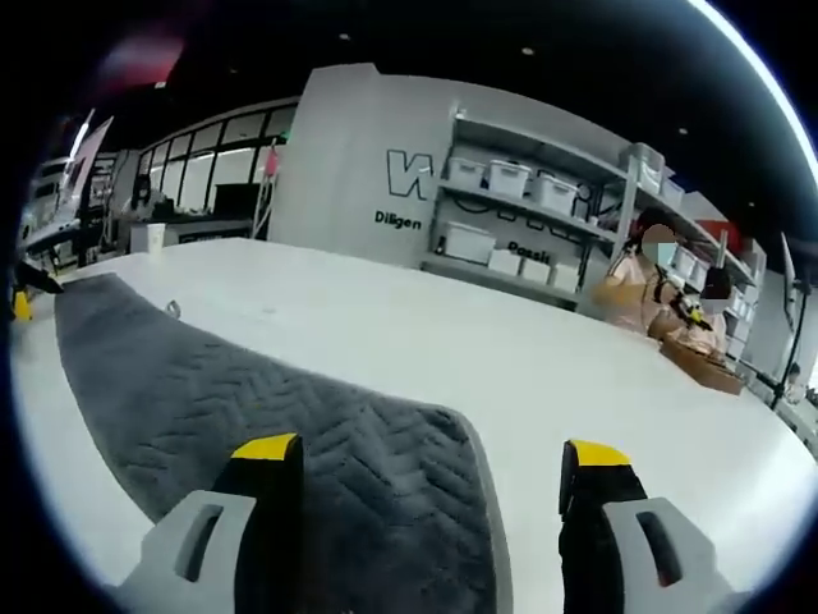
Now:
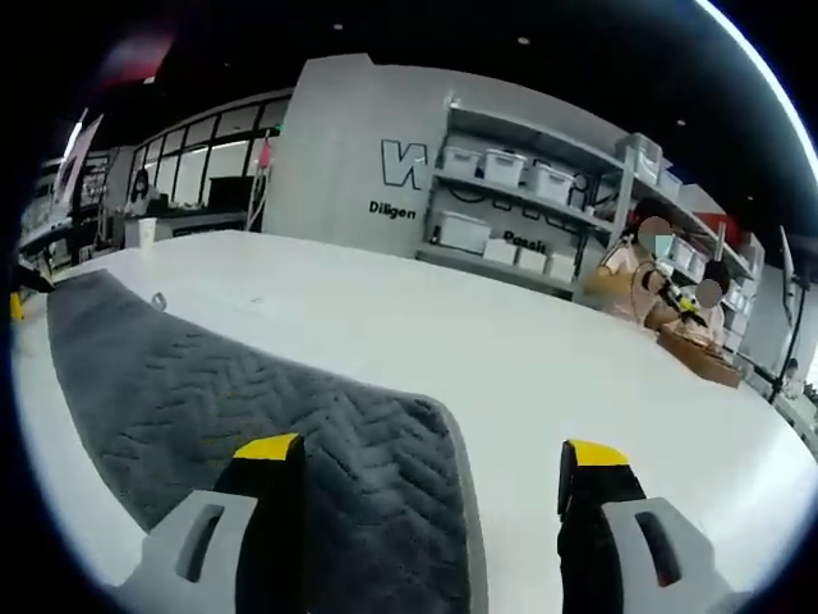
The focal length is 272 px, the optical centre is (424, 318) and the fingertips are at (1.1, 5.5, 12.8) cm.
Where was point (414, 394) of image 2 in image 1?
[434, 404]
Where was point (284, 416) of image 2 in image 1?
[312, 426]
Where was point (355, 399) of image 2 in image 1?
[381, 411]
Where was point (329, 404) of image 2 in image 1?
[356, 416]
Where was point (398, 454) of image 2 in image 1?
[424, 461]
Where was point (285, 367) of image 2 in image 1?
[310, 379]
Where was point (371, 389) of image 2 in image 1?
[393, 400]
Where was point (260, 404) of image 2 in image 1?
[287, 415]
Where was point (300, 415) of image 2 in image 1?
[329, 425]
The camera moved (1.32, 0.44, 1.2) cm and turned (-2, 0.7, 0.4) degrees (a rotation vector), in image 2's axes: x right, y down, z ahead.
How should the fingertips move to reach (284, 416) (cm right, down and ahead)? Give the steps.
In image 1: (312, 426)
Lens distortion: too large to triangulate
Estimated depth: about 14.1 cm
Right of the camera: about -8.5 cm
Down from the camera: about 5.9 cm
From the fingertips = (right, down, depth) - fingertips = (-8.5, 5.9, 14.1) - (1.1, 5.5, 12.8) = (-9.6, 0.4, 1.3) cm
Between the fingers? no
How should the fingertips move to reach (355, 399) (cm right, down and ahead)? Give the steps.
In image 1: (381, 411)
Lens distortion: small
With the camera's turn undone = (381, 411) rotated by (2, -0.7, -0.4) degrees = (379, 401)
Shift in x = 379 - 355 = 24 px
Pixels from centre = 379 - 424 = -45 px
Depth = (focal length * move right - pixels from centre * move ahead) / shift = (272 * 1.32 - (-45) * 1.2) / 24 = (359.04 - (-54)) / 24 = 413.04 / 24 = 17.2 cm
Right of the camera: about -4.6 cm
Down from the camera: about 5.4 cm
From the fingertips = (right, down, depth) - fingertips = (-4.6, 5.4, 17.2) - (1.1, 5.5, 12.8) = (-5.7, -0.1, 4.4) cm
Between the fingers? no
